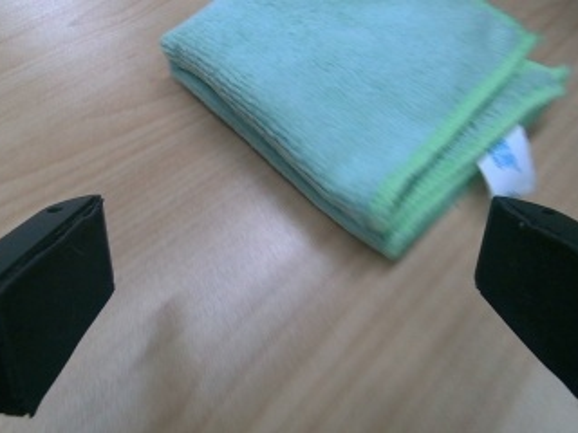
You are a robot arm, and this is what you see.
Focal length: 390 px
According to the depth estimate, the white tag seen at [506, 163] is 14.6 cm from the camera.
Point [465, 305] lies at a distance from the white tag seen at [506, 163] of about 5.4 cm.
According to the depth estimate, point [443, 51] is 16.7 cm from the camera.
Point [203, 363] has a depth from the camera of 12.2 cm.
